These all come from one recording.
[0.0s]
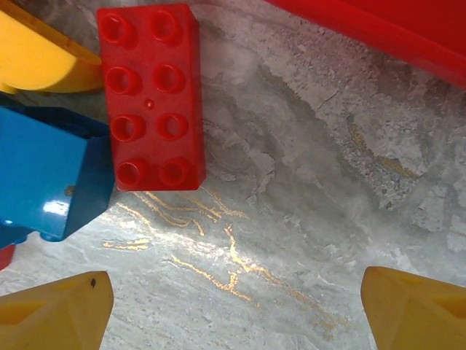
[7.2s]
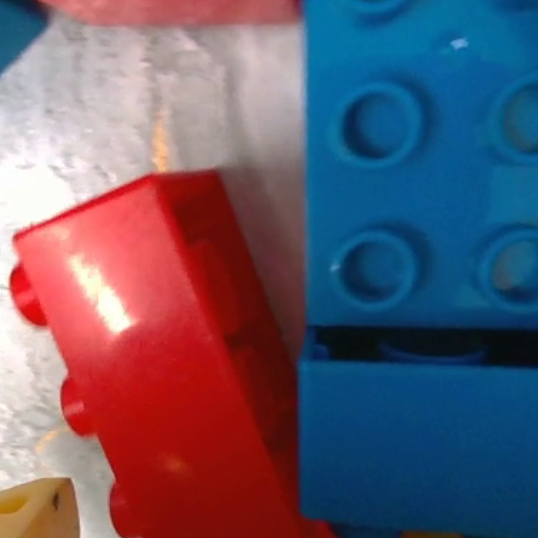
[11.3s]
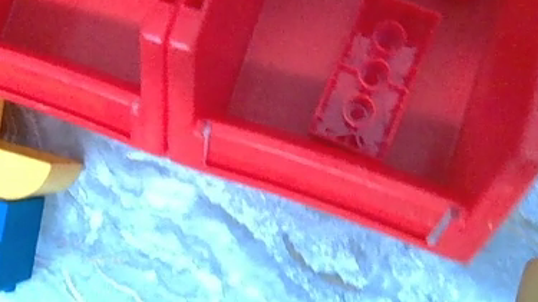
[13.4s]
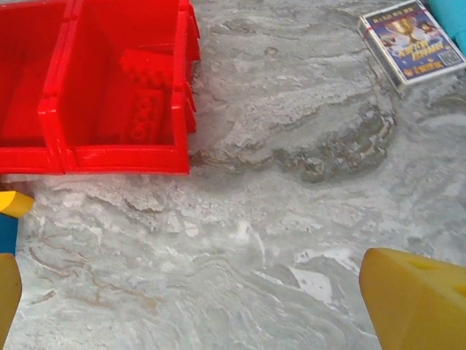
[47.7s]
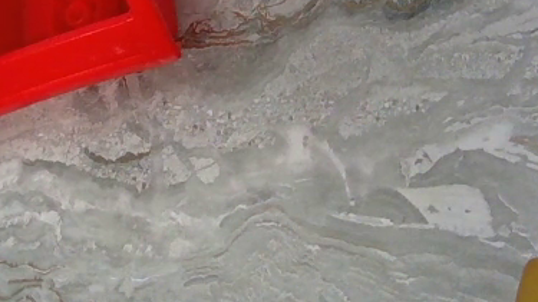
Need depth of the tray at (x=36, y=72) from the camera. 26.8 centimeters.
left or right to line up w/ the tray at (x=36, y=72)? Left.
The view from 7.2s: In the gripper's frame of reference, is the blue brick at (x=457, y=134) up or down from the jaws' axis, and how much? Up: 6.2 centimeters.
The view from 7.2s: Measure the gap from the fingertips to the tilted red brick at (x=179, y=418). 3.1 centimeters.
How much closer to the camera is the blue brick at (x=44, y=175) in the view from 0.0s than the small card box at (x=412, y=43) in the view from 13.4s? 23.4 centimeters.
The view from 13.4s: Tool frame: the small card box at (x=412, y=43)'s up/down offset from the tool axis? Up: 1.3 centimeters.
